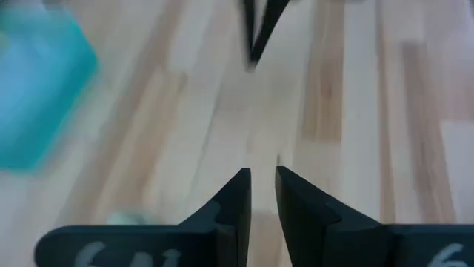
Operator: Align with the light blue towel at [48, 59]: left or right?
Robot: left
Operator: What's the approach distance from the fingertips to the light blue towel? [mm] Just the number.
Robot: 190
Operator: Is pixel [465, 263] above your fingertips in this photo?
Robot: no
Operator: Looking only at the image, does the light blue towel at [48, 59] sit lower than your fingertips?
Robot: no
